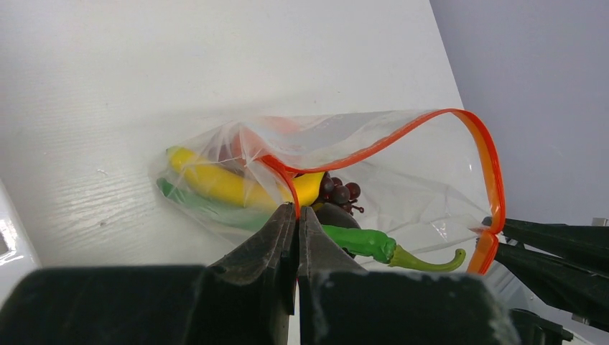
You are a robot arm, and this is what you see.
Q: I need to know which of the point at <355, 108> and the point at <49, 200> is farther from the camera.
A: point at <355, 108>
Q: Measure the point at <526, 62> to the point at <484, 60>, straight line. (Unit: centimetres) No need to be exact.
A: 8
Q: What is the depth value of the point at <393, 34>? (Unit: centimetres) No need to be exact.
A: 58
Q: Could you estimate how far the point at <484, 60> is from the camera? (Unit: centimetres) No need to be exact.
A: 65
Q: How far is the point at <240, 264> away from the point at <393, 34>? (Unit: centimetres) No need to be exact.
A: 60
Q: Camera distance of the point at <77, 233>? (Unit: centimetres) No need to be exact.
A: 27
